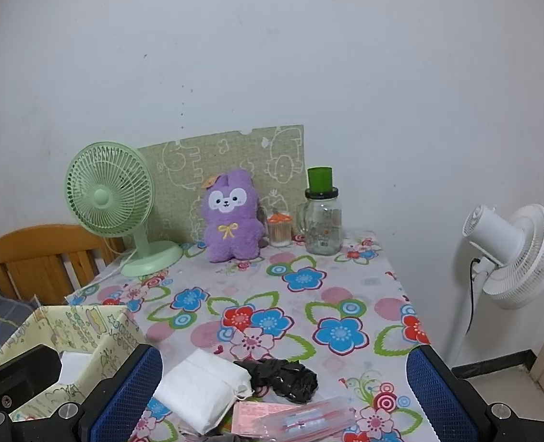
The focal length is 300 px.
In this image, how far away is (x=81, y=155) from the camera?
52.4cm

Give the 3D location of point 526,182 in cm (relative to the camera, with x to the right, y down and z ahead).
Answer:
(78.4, -15.8, 66.1)

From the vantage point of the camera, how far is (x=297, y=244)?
2.353ft

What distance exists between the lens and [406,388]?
280mm

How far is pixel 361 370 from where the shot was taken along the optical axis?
12.71 inches

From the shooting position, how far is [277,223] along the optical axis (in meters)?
0.691

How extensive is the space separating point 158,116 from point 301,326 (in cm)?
63.1

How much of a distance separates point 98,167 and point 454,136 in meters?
0.855

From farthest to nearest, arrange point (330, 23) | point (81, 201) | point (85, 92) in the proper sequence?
1. point (85, 92)
2. point (330, 23)
3. point (81, 201)

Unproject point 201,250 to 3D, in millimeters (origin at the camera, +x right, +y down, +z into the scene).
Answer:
(-184, 74, 754)

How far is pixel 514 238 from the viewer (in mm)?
539

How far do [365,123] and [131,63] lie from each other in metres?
0.641

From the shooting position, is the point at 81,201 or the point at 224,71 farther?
the point at 224,71

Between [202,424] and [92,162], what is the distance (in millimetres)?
538

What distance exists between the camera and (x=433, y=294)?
815 mm

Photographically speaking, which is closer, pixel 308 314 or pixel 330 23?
pixel 308 314

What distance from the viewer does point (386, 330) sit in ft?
1.265
